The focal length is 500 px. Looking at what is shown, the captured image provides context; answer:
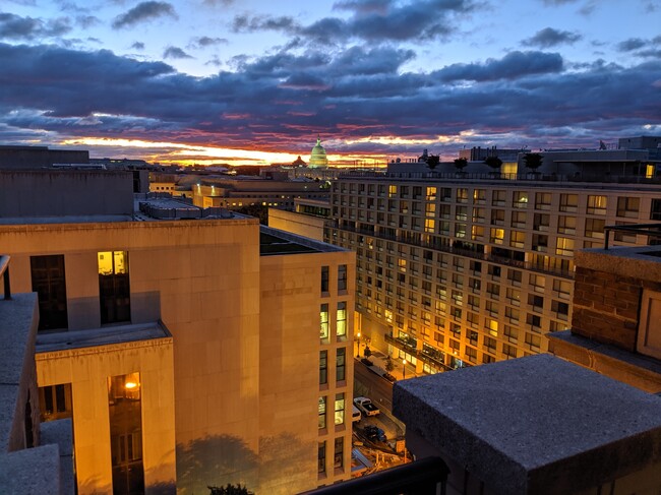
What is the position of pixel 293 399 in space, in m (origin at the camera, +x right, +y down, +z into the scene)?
(-2.42, 9.96, 32.91)

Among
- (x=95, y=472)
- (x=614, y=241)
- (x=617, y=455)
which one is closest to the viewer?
(x=617, y=455)

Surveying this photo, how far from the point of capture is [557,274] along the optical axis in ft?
175

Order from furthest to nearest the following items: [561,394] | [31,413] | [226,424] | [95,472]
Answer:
[226,424], [95,472], [31,413], [561,394]

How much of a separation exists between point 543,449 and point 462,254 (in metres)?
63.3

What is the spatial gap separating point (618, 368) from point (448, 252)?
2300 inches

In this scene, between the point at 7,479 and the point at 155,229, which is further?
the point at 155,229

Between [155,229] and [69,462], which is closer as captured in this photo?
[69,462]

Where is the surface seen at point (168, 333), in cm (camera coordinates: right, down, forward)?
(-815, 435, 2533)

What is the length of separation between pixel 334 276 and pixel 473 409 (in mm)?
29617

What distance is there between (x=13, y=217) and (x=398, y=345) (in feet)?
181

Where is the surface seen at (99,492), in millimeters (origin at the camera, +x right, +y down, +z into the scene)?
(-11029, 11683, 24016)

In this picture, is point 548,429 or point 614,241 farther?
point 614,241

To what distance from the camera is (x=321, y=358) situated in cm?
3384

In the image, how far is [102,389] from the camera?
76.7 ft

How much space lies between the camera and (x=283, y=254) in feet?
105

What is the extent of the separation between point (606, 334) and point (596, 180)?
49229 millimetres

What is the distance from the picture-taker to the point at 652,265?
8.42 meters

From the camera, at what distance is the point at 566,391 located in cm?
402

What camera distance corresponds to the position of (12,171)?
98.2 feet

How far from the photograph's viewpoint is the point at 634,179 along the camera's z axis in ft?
165

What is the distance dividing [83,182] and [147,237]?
808 centimetres

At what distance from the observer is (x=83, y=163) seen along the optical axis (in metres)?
49.7
